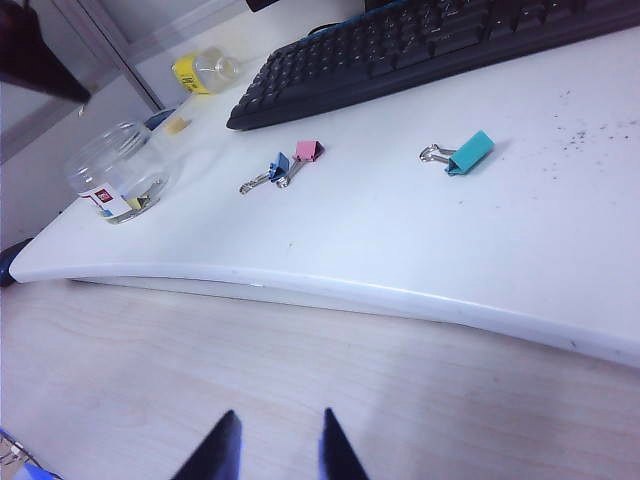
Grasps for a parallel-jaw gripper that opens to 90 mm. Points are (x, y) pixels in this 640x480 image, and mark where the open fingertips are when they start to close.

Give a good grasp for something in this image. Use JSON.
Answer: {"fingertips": [[435, 182], [510, 140]]}

